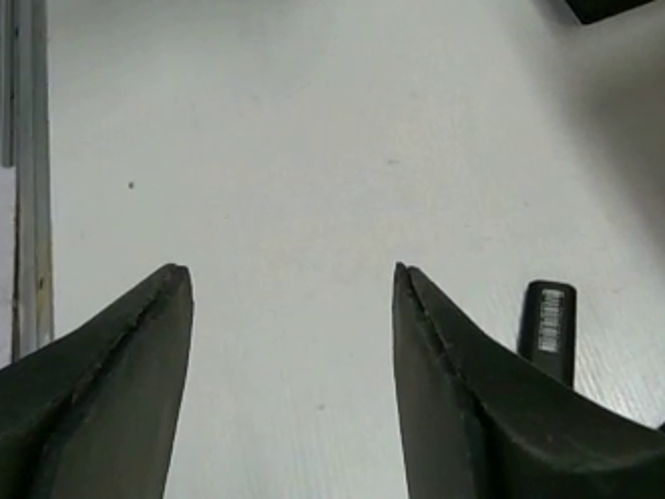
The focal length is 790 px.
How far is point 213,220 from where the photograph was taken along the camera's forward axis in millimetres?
448

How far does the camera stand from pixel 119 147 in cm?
48.0

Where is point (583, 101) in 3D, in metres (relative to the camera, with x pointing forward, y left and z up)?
(0.453, -0.146, 0.086)

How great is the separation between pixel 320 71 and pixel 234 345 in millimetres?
182

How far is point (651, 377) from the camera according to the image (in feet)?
1.241

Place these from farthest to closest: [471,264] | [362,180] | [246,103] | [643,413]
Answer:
[246,103] → [362,180] → [471,264] → [643,413]

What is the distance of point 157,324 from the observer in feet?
0.392

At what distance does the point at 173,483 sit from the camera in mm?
384

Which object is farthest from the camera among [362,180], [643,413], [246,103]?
[246,103]

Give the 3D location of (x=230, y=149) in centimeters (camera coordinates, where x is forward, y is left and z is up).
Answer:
(46.9, 6.1, 6.0)

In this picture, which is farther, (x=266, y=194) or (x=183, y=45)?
(x=183, y=45)

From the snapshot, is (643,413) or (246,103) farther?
(246,103)

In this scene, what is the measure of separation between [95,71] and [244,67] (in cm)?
10.2

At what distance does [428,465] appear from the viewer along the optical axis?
0.105 m

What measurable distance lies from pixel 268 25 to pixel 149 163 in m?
0.123

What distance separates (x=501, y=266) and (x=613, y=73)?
144 millimetres

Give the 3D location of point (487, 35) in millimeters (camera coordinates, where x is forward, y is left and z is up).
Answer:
(483, -96, 133)

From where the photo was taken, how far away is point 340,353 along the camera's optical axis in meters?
0.404

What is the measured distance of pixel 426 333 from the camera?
11.0 centimetres

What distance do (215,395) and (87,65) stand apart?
0.815 ft

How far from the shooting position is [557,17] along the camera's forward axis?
0.482 m

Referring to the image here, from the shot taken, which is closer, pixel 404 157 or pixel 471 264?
pixel 471 264
